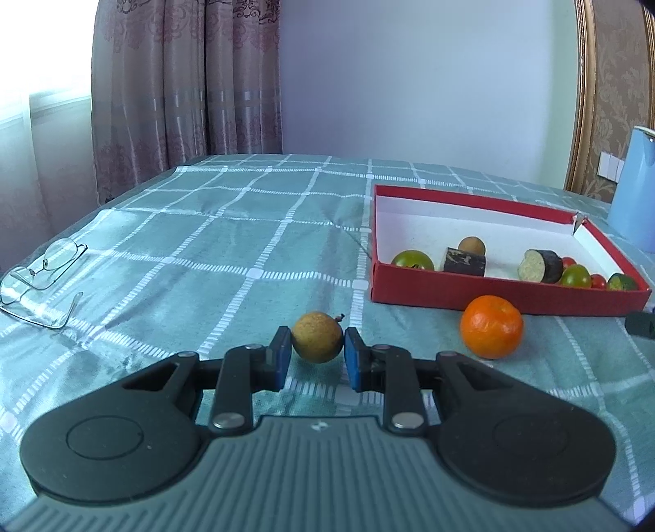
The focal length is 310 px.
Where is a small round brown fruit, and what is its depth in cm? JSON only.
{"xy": [317, 336], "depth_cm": 14.2}
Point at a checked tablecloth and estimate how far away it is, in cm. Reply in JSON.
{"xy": [205, 246], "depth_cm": 28.9}
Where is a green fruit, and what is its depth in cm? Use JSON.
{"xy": [412, 260], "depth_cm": 21.5}
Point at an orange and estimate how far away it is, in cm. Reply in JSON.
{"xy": [491, 326], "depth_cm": 15.9}
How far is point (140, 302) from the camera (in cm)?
20.8
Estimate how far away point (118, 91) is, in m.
0.609
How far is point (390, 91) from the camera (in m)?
1.016
